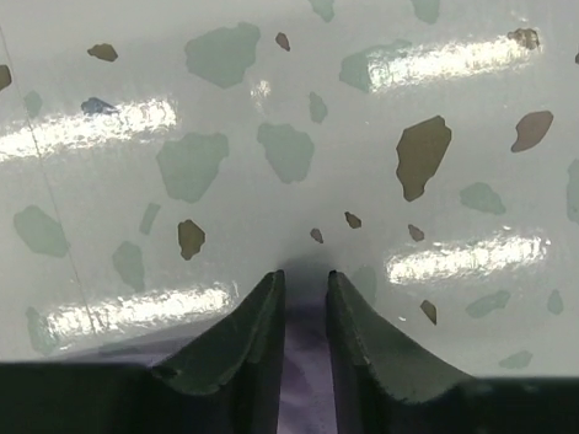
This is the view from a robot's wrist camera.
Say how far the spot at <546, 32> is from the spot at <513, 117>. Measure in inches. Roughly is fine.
1 inch
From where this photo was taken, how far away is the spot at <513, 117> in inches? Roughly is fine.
5 inches
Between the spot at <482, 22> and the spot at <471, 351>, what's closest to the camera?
The spot at <482, 22>
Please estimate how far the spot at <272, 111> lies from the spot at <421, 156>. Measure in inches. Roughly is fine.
2 inches
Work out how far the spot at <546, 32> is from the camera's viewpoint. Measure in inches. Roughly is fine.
5 inches
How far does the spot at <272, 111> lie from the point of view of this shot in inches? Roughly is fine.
5 inches
